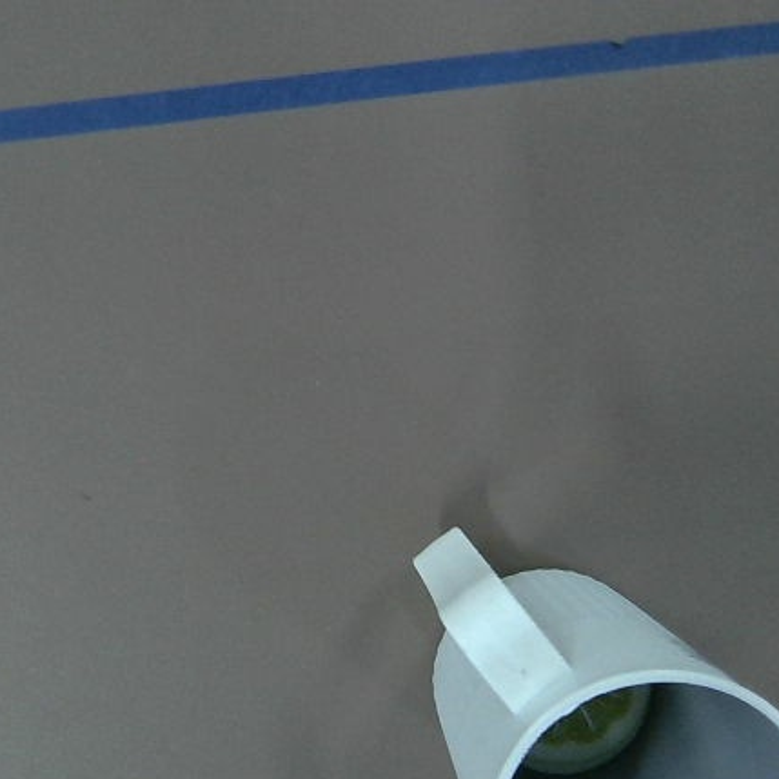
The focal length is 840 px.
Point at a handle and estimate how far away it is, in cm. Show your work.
Position in the image: (494, 631)
Edge pixels: (456, 642), (513, 596)
Apparent size = sqrt((513 - 456)^2 + (642 - 596)^2) = 73 px
True size: about 1.8 cm
Distance = focal length * true size / apparent size = 840 * 1.8 / 73 = 20.7 cm
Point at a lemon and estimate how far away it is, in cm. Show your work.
Position in the image: (603, 725)
Edge pixels: (537, 771), (649, 696)
Apparent size = sqrt((649 - 537)^2 + (771 - 696)^2) = 135 px
True size: about 4.5 cm
Distance = focal length * true size / apparent size = 840 * 4.5 / 135 = 28.0 cm
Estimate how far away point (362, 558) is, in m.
0.287
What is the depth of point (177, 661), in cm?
28.9
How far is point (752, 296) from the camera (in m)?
0.281
